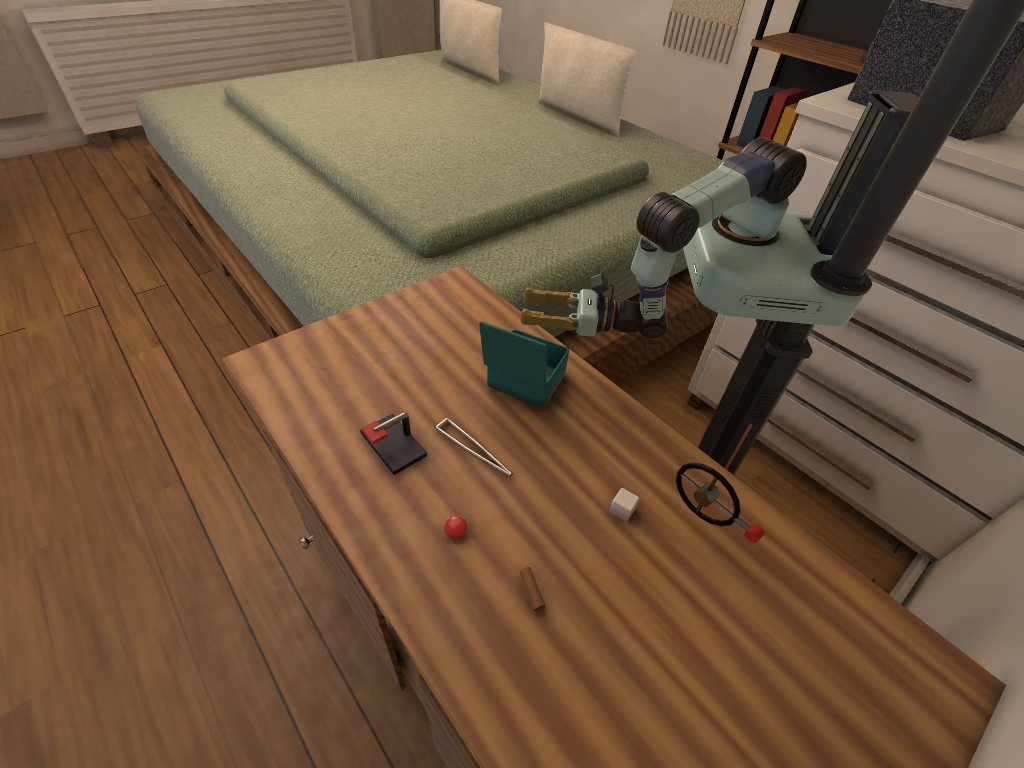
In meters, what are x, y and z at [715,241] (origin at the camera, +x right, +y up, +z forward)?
(0.351, 0.246, 0.908)

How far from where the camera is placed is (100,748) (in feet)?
4.061

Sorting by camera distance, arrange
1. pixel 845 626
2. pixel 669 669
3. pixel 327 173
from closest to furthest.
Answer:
pixel 669 669 → pixel 845 626 → pixel 327 173

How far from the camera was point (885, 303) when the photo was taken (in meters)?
1.368

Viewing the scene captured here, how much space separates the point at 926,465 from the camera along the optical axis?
4.799ft

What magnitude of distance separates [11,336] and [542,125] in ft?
7.967

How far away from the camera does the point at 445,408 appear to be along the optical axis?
1024mm

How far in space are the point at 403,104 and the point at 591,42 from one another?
88.9 centimetres

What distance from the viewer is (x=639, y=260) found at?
0.845 m

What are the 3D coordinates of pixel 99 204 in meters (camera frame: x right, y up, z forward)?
(-2.368, 1.031, 3.024)

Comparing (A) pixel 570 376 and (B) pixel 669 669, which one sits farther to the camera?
(A) pixel 570 376

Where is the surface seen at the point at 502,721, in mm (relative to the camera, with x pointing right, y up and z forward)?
(-12, -422, 658)

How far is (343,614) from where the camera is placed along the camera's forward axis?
1481 millimetres

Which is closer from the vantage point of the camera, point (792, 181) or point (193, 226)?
point (792, 181)

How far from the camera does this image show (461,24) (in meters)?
2.878

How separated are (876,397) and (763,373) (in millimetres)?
634

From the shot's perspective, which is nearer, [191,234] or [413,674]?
[413,674]

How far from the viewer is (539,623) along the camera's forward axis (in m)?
0.745

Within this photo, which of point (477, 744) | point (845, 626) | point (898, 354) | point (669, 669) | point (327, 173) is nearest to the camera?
point (477, 744)

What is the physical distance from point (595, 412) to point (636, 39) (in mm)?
3181

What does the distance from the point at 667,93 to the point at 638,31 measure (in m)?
0.411

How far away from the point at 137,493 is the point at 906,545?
2.521 metres

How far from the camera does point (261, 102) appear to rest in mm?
2345
